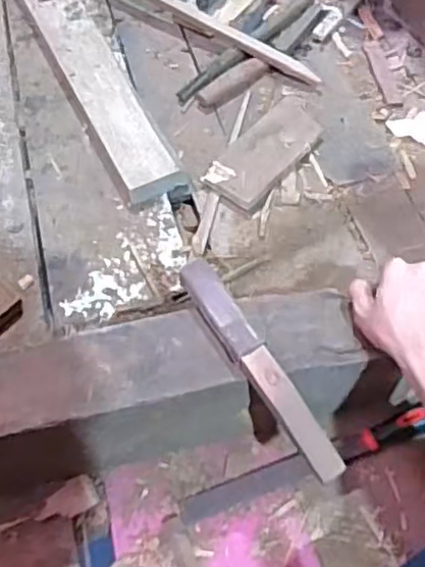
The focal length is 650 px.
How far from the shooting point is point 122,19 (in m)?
1.11

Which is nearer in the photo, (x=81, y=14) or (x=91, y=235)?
(x=91, y=235)

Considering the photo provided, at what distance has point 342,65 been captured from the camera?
3.383ft

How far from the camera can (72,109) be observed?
99.8 cm

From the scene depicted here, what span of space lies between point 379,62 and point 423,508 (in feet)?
2.23

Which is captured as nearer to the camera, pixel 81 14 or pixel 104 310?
pixel 104 310

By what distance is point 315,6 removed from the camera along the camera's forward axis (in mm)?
1111

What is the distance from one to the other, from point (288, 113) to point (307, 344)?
42.8 cm

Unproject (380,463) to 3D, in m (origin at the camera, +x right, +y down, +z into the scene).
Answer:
(0.174, 0.181, 0.715)

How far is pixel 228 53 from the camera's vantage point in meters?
1.04

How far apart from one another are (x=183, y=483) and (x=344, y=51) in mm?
724

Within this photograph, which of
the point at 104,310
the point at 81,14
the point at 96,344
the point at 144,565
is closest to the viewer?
the point at 96,344

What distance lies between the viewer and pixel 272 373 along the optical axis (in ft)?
1.88

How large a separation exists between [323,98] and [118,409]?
0.61m

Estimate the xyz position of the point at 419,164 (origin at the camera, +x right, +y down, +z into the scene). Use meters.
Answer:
(0.292, -0.169, 0.908)

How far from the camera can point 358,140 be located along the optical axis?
93.9 centimetres

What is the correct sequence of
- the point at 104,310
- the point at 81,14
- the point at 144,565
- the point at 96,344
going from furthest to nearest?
the point at 81,14, the point at 104,310, the point at 144,565, the point at 96,344

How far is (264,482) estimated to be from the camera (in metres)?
0.72

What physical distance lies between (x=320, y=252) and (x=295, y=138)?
184mm

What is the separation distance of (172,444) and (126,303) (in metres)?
0.20

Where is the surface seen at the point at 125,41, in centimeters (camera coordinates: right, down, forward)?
(-15.0, -41.9, 108.2)

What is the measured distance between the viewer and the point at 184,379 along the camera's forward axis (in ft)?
1.98
